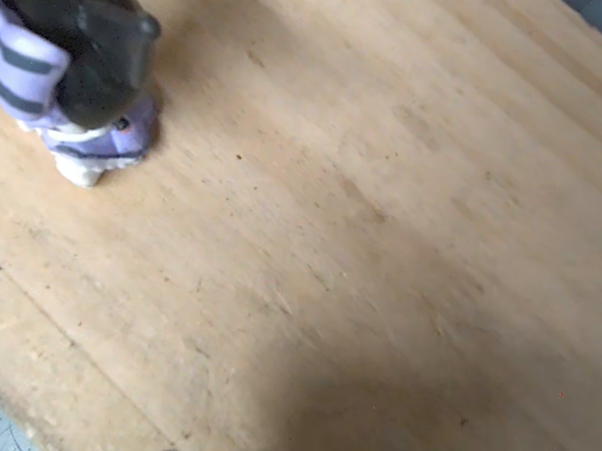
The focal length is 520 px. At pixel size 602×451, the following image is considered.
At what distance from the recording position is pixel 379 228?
0.146 meters

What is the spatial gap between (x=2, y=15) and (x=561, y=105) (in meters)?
0.157

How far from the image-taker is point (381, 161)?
151 mm

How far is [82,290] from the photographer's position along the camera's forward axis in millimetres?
127

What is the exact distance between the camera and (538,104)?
166 millimetres

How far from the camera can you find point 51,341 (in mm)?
123

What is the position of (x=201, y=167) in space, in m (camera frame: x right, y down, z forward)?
(-0.027, -0.015, 0.140)

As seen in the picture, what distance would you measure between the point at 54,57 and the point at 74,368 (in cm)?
6.9

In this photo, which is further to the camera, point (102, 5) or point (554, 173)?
point (554, 173)

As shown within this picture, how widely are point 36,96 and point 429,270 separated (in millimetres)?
104

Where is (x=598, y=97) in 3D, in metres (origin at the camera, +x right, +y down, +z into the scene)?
(0.096, -0.040, 0.172)

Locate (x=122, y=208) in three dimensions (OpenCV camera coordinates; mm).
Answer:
(-46, -5, 133)

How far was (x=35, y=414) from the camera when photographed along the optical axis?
11.9 cm

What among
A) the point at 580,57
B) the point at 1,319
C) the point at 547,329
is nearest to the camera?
the point at 1,319

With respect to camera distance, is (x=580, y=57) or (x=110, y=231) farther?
(x=580, y=57)

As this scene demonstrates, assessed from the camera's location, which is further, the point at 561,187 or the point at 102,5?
the point at 561,187

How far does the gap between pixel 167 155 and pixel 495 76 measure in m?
0.105

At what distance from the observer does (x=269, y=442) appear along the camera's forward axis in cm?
12.7

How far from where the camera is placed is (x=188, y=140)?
141 millimetres

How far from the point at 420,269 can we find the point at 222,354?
57mm

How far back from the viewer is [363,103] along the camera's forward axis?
15.4 centimetres

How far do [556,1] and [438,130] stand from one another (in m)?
0.069

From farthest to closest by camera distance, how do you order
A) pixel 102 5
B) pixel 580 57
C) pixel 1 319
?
pixel 580 57 > pixel 1 319 > pixel 102 5
